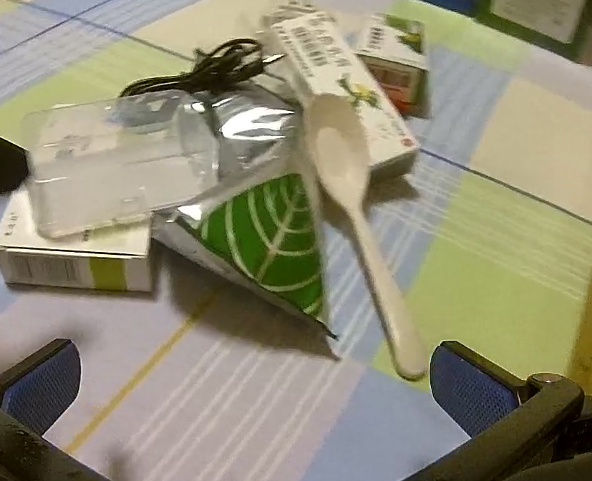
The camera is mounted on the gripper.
Depth reading at the spoon seen at (358, 209)? ~26.7 cm.
Need depth of the case seen at (114, 159) from the camera. ~25.5 cm.
Is the spot at pixel (480, 444) more distant from the camera than 20 cm? Write 1 for yes and 0 for no. 0
Guess how far the spot at pixel (255, 262) is from the lens. ~21.3 cm.
camera to the spot at pixel (583, 101) longer than camera to the spot at pixel (205, 144)? Write 1 for yes and 0 for no. 1
What's the depth of the spot at pixel (280, 262) in this frame? ~21.9 cm.
